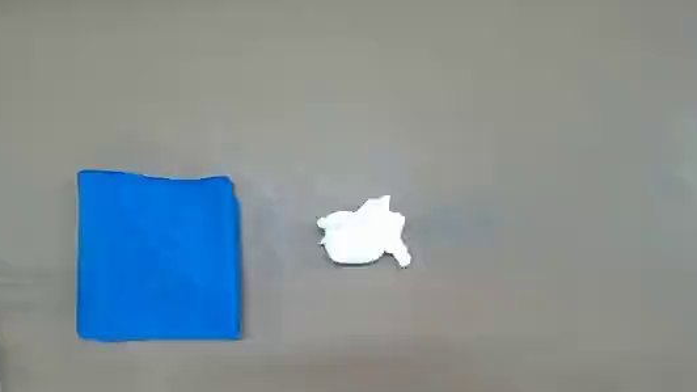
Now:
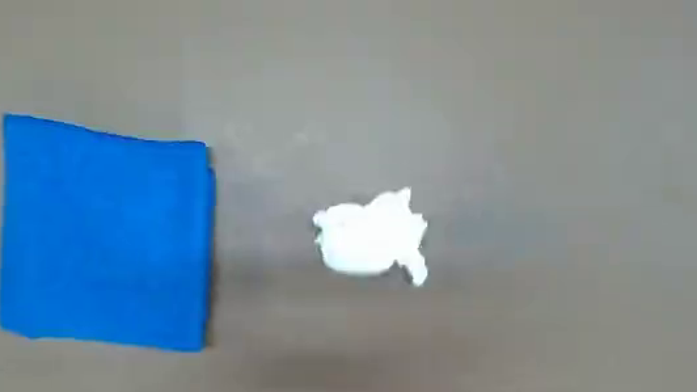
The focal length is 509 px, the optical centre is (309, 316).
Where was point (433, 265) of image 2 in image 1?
[415, 252]
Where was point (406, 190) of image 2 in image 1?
[387, 197]
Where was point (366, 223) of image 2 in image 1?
[359, 222]
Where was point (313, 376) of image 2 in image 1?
[330, 352]
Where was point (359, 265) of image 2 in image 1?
[355, 256]
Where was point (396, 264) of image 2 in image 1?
[385, 253]
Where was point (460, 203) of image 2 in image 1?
[428, 202]
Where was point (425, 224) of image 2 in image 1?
[403, 220]
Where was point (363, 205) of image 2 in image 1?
[354, 211]
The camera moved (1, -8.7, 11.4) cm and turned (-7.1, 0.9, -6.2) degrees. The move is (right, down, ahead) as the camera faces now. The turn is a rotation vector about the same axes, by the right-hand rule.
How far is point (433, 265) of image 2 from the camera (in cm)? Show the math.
Same point in image 1: (415, 252)
Lens distortion: small
Corrected for the turn = (415, 252) rotated by (7.1, -0.9, 6.2) degrees = (419, 199)
Disparity in y = 199 - 265 = -66 px
Pixels from centre = 199 - 316 = -117 px
Depth = (focal length * move down - pixels from centre * move ahead) / disparity = (509 * (-8.7) - (-117) * 11.4) / (-66) = (-4428.3 - (-1333.8)) / (-66) = -3094.5 / (-66) = 46.9 cm
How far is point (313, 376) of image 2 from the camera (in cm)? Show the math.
Same point in image 1: (330, 352)
Lens distortion: small
Corrected for the turn = (330, 352) rotated by (7.1, -0.9, 6.2) degrees = (321, 291)
Disparity in y = 291 - 376 = -85 px
Pixels from centre = 291 - 316 = -25 px
Depth = (focal length * move down - pixels from centre * move ahead) / disparity = (509 * (-8.7) - (-25) * 11.4) / (-85) = (-4428.3 - (-285)) / (-85) = -4143.3 / (-85) = 48.7 cm
